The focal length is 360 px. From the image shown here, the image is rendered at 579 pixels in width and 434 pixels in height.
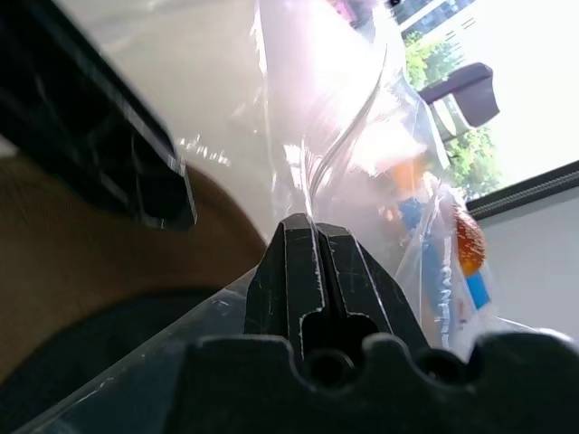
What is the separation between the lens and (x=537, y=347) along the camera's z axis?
0.054 metres

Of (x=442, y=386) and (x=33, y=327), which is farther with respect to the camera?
(x=33, y=327)

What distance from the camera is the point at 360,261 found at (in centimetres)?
7.6

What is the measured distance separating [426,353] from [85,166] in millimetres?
93

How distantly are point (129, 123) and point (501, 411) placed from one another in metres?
0.098

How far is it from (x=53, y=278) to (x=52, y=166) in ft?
0.167

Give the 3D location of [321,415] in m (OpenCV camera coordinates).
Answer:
(0.005, 0.028, 0.049)

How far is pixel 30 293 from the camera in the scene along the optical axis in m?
0.119

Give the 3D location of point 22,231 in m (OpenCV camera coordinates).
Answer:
(-0.091, 0.005, 0.122)

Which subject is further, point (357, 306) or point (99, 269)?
point (99, 269)

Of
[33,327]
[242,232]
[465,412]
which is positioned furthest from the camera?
[242,232]

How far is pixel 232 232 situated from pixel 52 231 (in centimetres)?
7.9

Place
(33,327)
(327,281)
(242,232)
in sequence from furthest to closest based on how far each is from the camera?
1. (242,232)
2. (33,327)
3. (327,281)

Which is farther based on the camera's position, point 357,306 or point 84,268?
point 84,268

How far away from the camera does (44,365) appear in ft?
0.376

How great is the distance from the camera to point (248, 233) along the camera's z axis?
0.190 m

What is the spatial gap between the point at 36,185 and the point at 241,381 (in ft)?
0.384

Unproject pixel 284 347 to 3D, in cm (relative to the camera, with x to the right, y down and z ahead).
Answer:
(0.0, 2.3, 6.2)

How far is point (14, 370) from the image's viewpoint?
0.109 metres

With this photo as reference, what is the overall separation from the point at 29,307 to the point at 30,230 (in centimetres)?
2.7

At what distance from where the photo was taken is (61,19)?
3.12 inches

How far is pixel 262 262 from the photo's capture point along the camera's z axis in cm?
7.7

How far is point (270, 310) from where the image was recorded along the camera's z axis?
0.211ft
